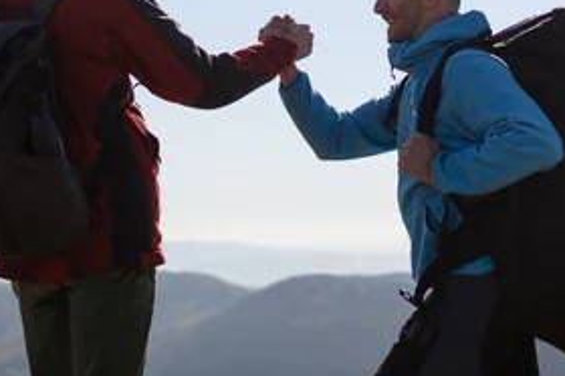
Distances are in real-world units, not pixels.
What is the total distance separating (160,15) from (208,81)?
39 centimetres

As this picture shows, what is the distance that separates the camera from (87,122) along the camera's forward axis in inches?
201

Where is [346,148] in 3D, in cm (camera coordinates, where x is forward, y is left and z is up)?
(607, -35, 21)

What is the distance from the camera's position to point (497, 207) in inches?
190

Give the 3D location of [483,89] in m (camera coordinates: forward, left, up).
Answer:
(4.79, -0.86, 0.42)

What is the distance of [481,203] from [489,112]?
15.9 inches

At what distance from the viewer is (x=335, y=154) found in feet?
20.0

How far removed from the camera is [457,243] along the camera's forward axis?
191 inches

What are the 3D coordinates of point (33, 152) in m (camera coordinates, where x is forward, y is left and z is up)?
(4.84, 1.07, 0.15)

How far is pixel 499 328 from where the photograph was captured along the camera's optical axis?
189 inches

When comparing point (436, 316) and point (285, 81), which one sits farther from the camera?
point (285, 81)

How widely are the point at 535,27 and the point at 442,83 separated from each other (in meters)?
0.50

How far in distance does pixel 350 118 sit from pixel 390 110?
0.26 m

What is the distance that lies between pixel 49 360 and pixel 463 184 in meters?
2.20

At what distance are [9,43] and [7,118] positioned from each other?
0.33 m

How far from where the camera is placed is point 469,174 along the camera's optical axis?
4.67 m

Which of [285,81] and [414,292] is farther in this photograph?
[285,81]

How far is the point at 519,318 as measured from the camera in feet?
15.8

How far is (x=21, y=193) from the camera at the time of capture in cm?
477

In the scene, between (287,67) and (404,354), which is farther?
(287,67)

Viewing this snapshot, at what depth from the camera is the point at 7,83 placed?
15.7ft
